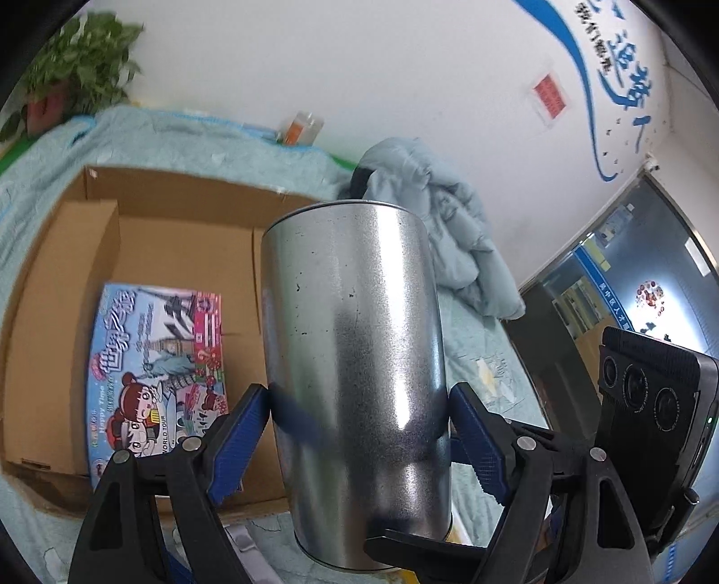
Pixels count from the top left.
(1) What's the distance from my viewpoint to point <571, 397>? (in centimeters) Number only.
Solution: 183.2
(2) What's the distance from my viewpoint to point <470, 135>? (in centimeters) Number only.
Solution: 84.3
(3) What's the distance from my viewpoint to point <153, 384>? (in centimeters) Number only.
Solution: 18.1
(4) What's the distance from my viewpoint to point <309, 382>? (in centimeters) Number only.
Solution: 9.2
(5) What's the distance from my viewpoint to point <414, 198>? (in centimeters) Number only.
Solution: 48.3
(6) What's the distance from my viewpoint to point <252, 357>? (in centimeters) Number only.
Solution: 28.7
